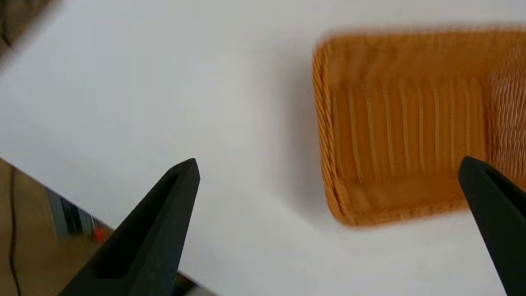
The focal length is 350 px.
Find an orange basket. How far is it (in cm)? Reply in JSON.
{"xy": [433, 97], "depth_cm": 45.2}
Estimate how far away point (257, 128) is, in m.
0.403
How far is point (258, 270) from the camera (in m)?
0.409
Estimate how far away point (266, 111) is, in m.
0.405
